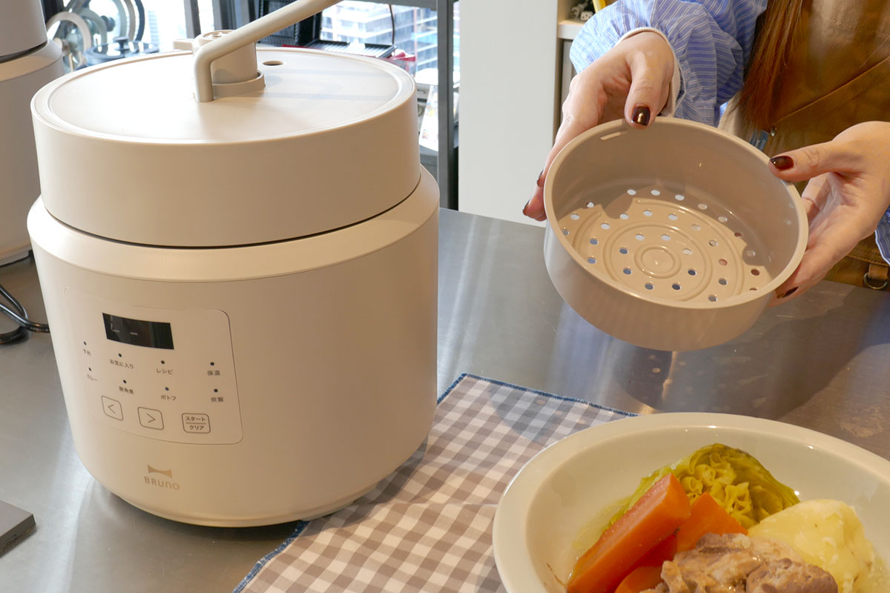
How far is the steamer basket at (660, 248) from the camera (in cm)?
65.4
